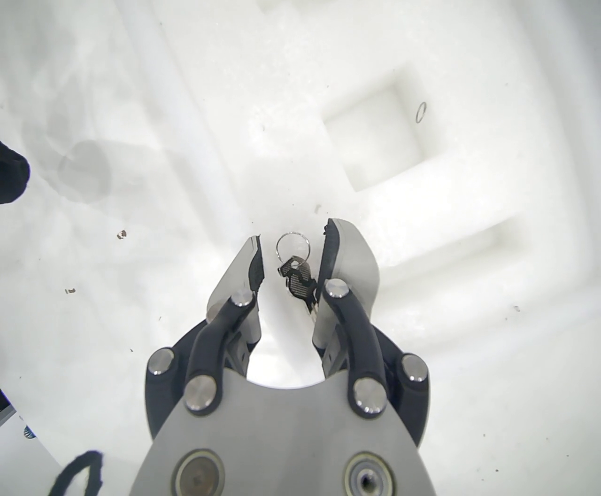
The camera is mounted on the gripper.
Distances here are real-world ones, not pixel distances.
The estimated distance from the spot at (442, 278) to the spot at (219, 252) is 6.1 inches.
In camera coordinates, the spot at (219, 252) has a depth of 6.7 inches.
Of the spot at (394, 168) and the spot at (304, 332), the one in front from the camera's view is the spot at (394, 168).
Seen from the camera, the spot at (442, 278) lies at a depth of 5.5 inches.
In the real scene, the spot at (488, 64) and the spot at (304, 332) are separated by 8.0 inches, point to point.
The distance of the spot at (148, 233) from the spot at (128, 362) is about 4.9 inches.
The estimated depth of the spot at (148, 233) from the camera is 6.9 inches.
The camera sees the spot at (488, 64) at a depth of 4.2 inches.
